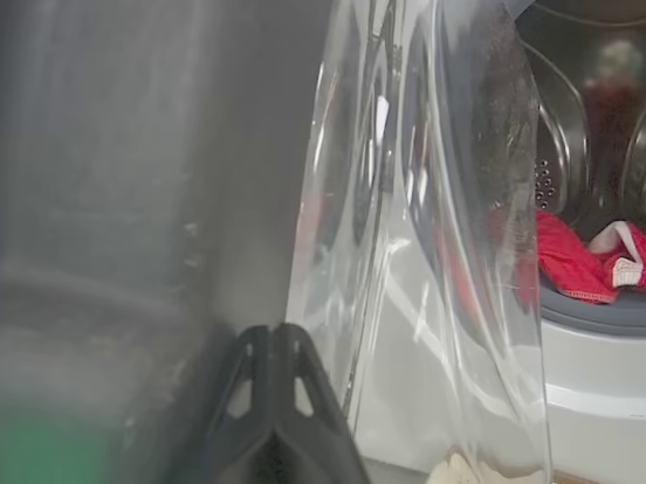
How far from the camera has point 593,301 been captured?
0.548m

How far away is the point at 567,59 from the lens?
0.797 meters

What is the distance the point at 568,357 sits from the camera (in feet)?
1.841

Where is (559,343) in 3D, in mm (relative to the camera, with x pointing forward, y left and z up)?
(558, -227, -99)

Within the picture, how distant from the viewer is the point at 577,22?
30.45 inches

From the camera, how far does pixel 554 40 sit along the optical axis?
79.4cm

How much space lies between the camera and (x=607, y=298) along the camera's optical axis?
54.5 centimetres

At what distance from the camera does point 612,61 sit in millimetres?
778

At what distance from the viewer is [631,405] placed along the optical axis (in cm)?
54.8

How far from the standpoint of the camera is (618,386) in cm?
55.3
